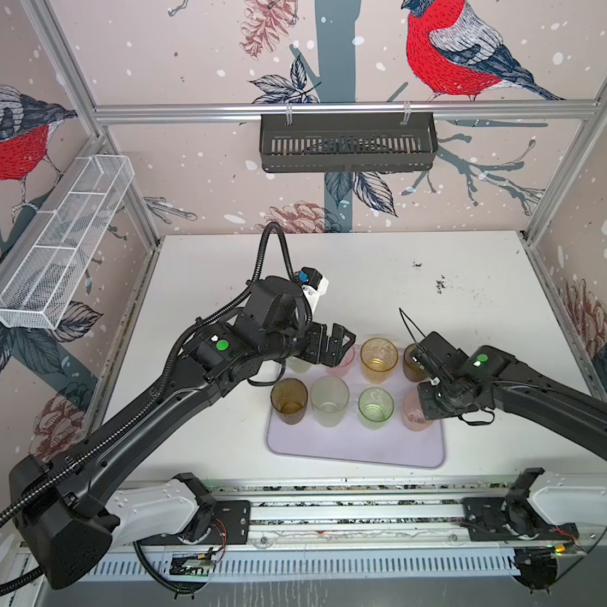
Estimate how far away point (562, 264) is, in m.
1.115
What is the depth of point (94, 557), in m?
0.425
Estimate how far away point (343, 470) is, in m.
0.810
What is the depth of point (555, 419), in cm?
50.0
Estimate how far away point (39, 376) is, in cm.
79.0
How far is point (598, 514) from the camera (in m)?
0.529
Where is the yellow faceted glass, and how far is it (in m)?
(377, 358), 0.941 m
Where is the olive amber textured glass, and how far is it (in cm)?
(289, 398), 85.4 cm
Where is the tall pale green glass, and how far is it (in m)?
(329, 394), 0.816 m
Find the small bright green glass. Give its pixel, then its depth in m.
(376, 405), 0.874 m
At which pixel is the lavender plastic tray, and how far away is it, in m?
(352, 413), 0.878 m
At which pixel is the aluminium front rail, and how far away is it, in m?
(328, 502), 0.778 m
